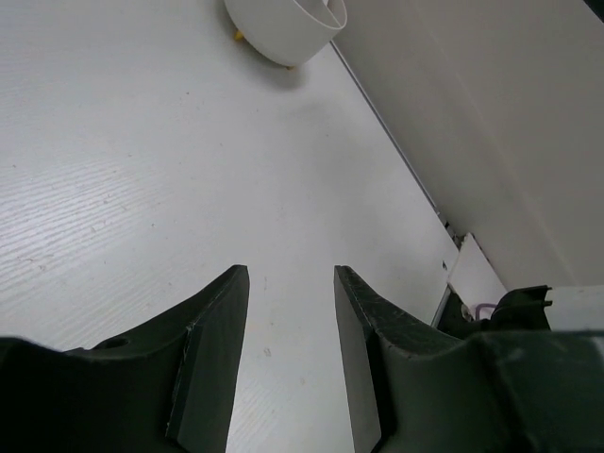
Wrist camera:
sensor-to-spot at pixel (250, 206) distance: 15.0 inches.
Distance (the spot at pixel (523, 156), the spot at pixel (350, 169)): 13.2 inches.
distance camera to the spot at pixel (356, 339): 3.5 inches.
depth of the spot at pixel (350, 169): 21.3 inches.
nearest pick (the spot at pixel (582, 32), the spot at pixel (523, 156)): The spot at pixel (582, 32).
